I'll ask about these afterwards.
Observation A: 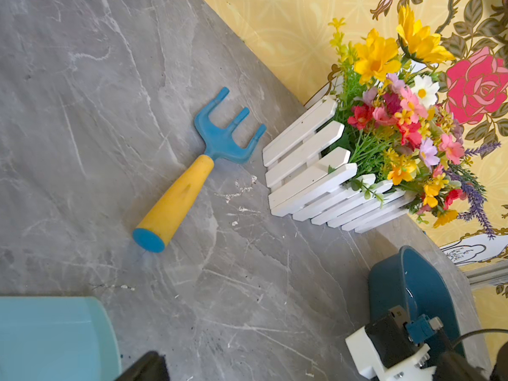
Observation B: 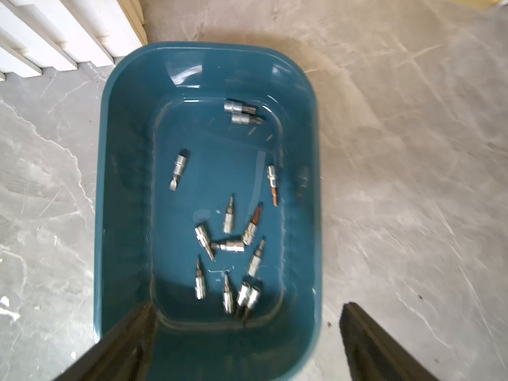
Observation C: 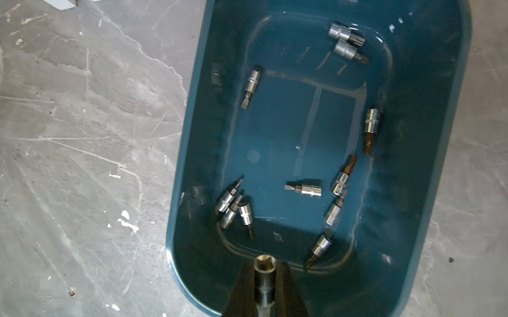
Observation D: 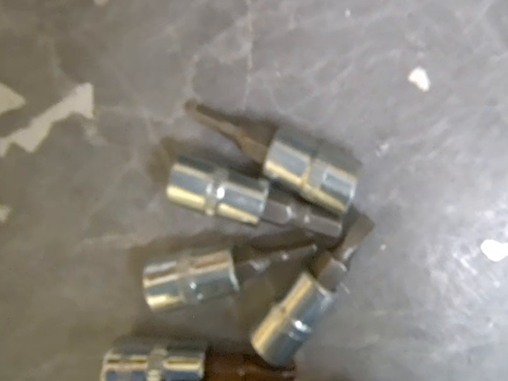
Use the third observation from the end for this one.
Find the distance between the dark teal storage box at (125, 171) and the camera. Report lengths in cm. Looking through the camera, the dark teal storage box at (125, 171) is about 18.3 centimeters away.
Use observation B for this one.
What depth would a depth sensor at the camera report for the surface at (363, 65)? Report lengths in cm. The estimated depth of the surface at (363, 65) from the camera is 25.3 centimeters.
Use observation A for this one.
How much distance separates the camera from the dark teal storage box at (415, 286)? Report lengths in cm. The range from the camera to the dark teal storage box at (415, 286) is 45.2 centimeters.
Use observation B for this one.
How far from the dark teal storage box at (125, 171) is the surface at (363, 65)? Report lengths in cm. Taking depth into account, the surface at (363, 65) and the dark teal storage box at (125, 171) are 27.5 centimeters apart.
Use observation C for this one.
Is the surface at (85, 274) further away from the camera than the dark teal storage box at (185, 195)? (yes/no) yes
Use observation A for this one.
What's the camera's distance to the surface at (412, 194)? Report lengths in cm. Seen from the camera, the surface at (412, 194) lies at a depth of 33.2 centimeters.
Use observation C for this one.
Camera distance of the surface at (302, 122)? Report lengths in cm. The camera depth at the surface at (302, 122) is 18.9 centimeters.
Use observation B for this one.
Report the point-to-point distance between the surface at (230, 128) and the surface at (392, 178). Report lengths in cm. The 3D distance between the surface at (230, 128) and the surface at (392, 178) comes to 18.9 centimeters.
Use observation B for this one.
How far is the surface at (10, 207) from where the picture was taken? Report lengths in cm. Measured from the camera, the surface at (10, 207) is 20.2 centimeters away.
